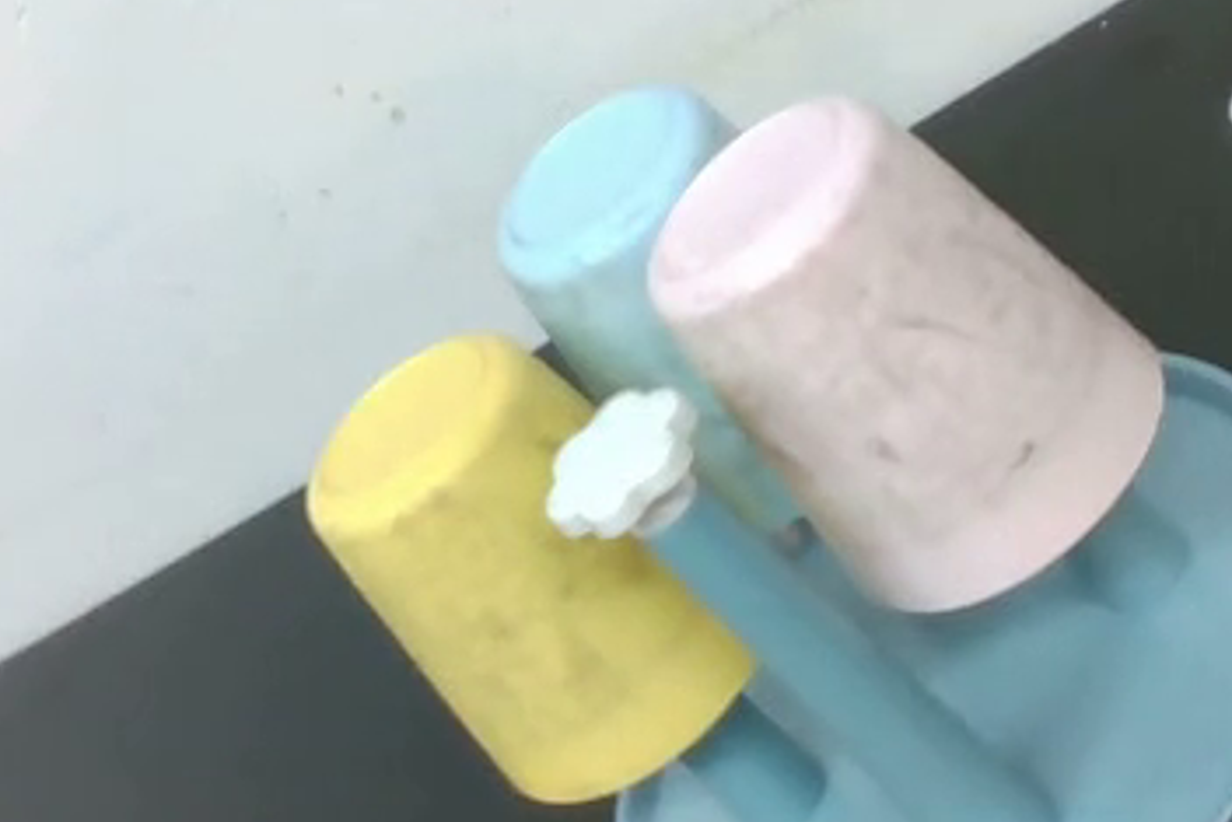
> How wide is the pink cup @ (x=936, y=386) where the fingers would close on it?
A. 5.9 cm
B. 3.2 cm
A.
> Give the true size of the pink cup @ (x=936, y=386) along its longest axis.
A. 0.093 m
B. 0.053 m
A.
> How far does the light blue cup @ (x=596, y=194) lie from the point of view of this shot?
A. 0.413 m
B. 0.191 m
A.
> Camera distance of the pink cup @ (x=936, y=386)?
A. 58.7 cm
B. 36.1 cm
B.
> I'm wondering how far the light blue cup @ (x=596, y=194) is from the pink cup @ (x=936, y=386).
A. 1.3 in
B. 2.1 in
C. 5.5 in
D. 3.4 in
D.
